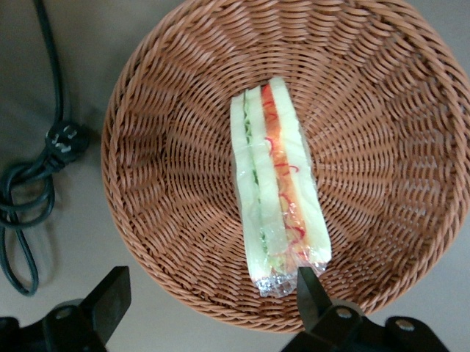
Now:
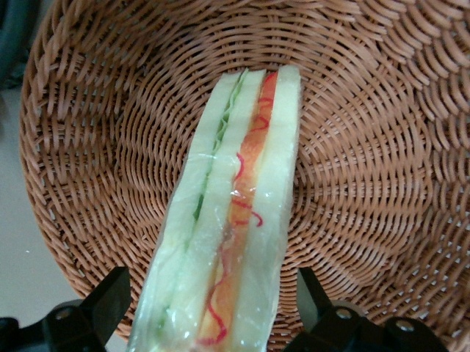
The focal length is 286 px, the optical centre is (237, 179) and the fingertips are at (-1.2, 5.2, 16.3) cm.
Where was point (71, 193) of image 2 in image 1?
[146, 218]
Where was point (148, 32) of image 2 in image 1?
[173, 86]
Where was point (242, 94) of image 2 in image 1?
[251, 105]
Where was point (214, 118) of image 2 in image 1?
[240, 125]
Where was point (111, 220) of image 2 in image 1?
[177, 233]
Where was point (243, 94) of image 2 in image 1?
[252, 104]
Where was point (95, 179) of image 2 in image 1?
[158, 204]
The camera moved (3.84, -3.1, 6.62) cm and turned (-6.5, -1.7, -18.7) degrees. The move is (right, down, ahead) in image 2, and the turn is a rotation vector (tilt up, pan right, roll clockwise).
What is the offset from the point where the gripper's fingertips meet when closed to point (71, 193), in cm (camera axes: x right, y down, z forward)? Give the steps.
Match in image 1: (146, 218)
Lens distortion: small
With the camera's turn undone = (146, 218) rotated by (6.5, 1.7, 18.7) degrees = (153, 156)
Disparity in x = 153 - 71 = 82 px
Pixels from centre = 153 - 237 = -84 px
Depth = (focal length · move right - pixels from centre · move ahead) / disparity = (286 · 3.84 - (-84) · 6.62) / 82 = (1098.24 - (-556.08)) / 82 = 1654.32 / 82 = 20.2 cm
Right of the camera = (x - centre x) · depth / focal length = (71 - 237) · 20.2 / 286 = -11.7 cm
Down from the camera = (y - centre y) · depth / focal length = (193 - 179) · 20.2 / 286 = 1.0 cm
From the fingertips = (right, down, depth) - fingertips = (-11.7, 1.0, 20.2) - (-1.2, 5.2, 16.3) = (-10.5, -4.2, 3.9) cm
Would closing now pinch that exact spot? no
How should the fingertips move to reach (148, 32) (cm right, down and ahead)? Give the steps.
Match in image 1: (173, 86)
Lens distortion: small
With the camera's turn undone = (173, 86) rotated by (6.5, 1.7, 18.7) degrees = (219, 34)
Disparity in x = 219 - 148 = 71 px
Pixels from centre = 219 - 237 = -18 px
Depth = (focal length · move right - pixels from centre · move ahead) / disparity = (286 · 3.84 - (-18) · 6.62) / 71 = (1098.24 - (-119.16)) / 71 = 1217.4 / 71 = 17.1 cm
Right of the camera ≈ -5.4 cm
Down from the camera ≈ -8.9 cm
From the fingertips = (right, down, depth) - fingertips = (-5.4, -8.9, 17.1) - (-1.2, 5.2, 16.3) = (-4.2, -14.1, 0.8) cm
Would closing now pinch that exact spot? no
